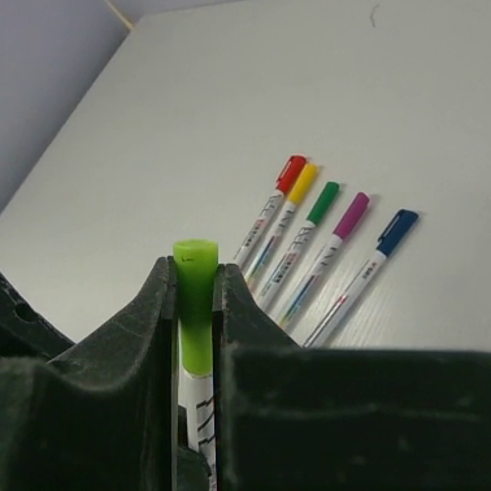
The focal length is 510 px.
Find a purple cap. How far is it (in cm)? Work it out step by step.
Position in the image: (352, 216)
Edge pixels: (339, 237), (365, 195)
Apparent size = sqrt((365 - 339)^2 + (237 - 195)^2) = 49 px
Actual size: about 4.1 cm
Depth = focal length * actual size / apparent size = 510 * 4.1 / 49 = 42.7 cm
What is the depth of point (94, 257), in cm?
59.4
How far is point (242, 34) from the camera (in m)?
0.681
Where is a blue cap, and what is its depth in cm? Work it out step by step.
Position in the image: (404, 220)
Edge pixels: (380, 251), (411, 211)
Apparent size = sqrt((411 - 380)^2 + (251 - 211)^2) = 51 px
Actual size: about 3.9 cm
Depth = focal length * actual size / apparent size = 510 * 3.9 / 51 = 39.0 cm
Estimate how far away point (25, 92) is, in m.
0.837
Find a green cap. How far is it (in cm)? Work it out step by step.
Position in the image: (324, 203)
Edge pixels: (312, 221), (336, 182)
Apparent size = sqrt((336 - 312)^2 + (221 - 182)^2) = 46 px
Actual size: about 4.1 cm
Depth = focal length * actual size / apparent size = 510 * 4.1 / 46 = 45.5 cm
